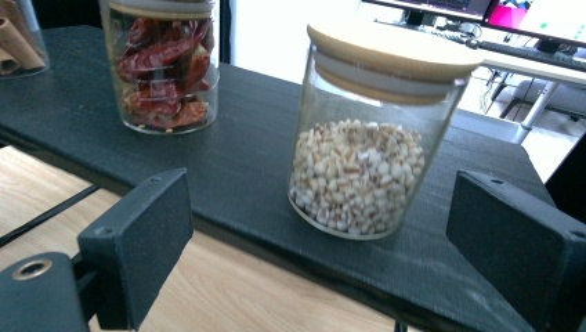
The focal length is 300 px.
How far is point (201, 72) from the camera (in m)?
0.182
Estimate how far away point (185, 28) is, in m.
0.162
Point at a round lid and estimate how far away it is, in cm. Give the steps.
Pixel: (405, 53)
Edge pixels: (307, 31), (473, 69)
Size in the image = √((473 − 307)² + (69 − 31)²) = 170 px
Real size ≈ 6.0 cm
Depth = focal length × real size / size in the image = 300 × 6.0 / 170 = 10.6 cm
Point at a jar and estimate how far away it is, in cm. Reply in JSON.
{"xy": [384, 80], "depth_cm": 10.1}
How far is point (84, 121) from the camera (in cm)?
18.8
